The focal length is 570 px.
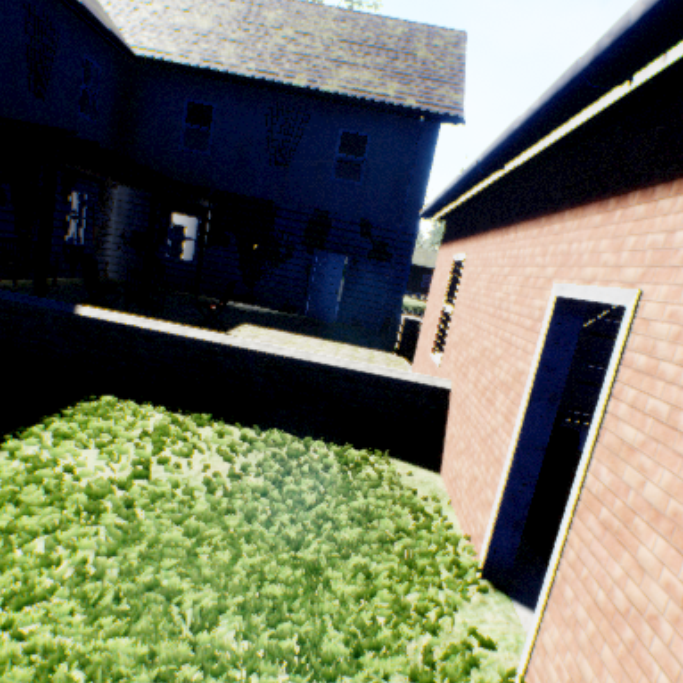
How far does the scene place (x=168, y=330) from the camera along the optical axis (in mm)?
6911

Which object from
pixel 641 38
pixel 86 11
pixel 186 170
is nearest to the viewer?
pixel 641 38

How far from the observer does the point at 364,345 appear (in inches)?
598

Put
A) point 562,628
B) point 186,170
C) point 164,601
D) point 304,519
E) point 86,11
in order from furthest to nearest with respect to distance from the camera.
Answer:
point 186,170 > point 86,11 > point 304,519 > point 164,601 > point 562,628

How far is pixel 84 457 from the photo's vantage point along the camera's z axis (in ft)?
15.8

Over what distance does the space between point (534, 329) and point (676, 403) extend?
2.01m

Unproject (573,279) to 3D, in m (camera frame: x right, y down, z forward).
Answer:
(1.47, -0.38, 3.70)

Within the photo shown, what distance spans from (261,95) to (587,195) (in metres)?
16.8

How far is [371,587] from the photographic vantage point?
11.6ft

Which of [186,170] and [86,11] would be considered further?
[186,170]

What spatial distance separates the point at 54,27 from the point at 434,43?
1322 cm

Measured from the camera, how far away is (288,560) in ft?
12.0

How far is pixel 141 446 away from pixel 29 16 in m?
12.7

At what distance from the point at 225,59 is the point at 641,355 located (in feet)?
63.2

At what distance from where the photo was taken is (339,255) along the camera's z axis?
61.2 ft

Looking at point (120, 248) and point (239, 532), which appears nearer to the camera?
point (239, 532)

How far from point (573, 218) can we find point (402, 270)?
1526cm

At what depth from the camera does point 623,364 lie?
9.13 feet

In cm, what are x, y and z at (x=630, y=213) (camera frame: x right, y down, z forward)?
(152, -66, 310)

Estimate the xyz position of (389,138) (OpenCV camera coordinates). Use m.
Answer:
(1.49, -6.34, 18.66)

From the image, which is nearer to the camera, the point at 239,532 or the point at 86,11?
the point at 239,532

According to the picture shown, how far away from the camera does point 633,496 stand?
241 cm

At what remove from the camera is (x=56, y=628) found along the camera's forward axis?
2670mm
